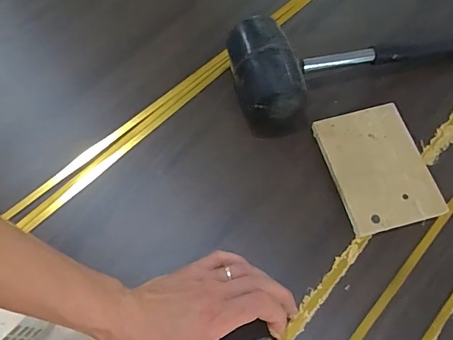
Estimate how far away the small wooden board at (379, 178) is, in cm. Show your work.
Opposite edges: (356, 111), (403, 227)
True size: about 13.7 cm
Size in pixels = sqrt((403 - 356)^2 + (227 - 111)^2) = 125 px
Focal length: about 410 px
Depth = focal length * true size / size in pixels = 410 * 13.7 / 125 = 44.9 cm
